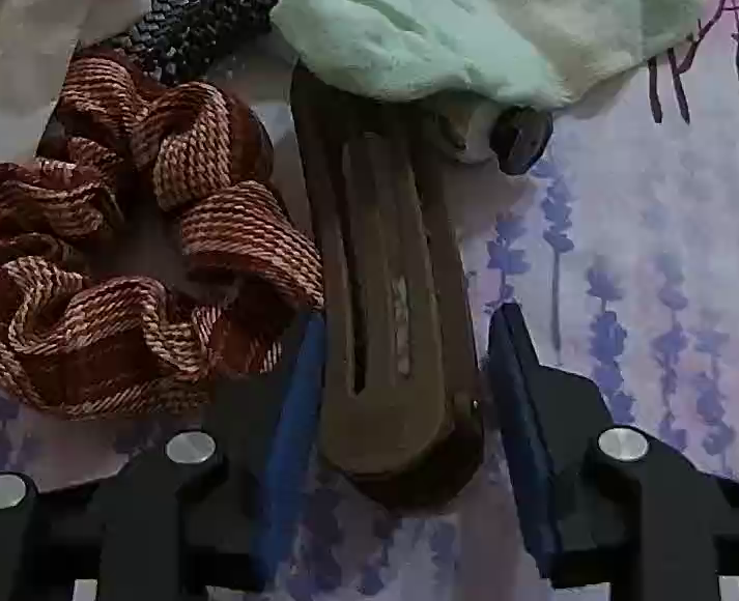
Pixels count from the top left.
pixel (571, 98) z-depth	153 millimeters
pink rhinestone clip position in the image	no pink rhinestone clip visible
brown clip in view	YES
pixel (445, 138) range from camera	142 millimeters
